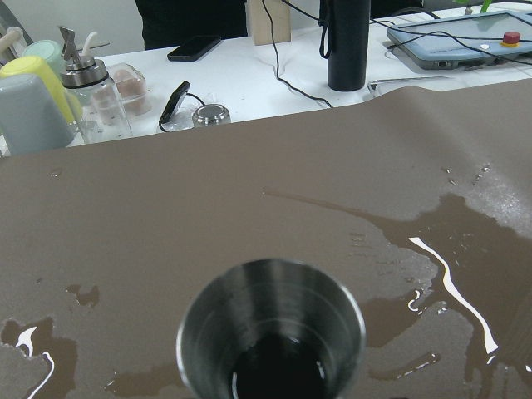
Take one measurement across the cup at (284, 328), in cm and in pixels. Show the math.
True span ≈ 4.7 cm
Edge pixels: (179, 328), (364, 328)
Apparent span = 364 − 179 = 185 px
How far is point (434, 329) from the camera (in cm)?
21.9
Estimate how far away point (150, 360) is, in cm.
21.9
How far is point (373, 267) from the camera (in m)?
0.258
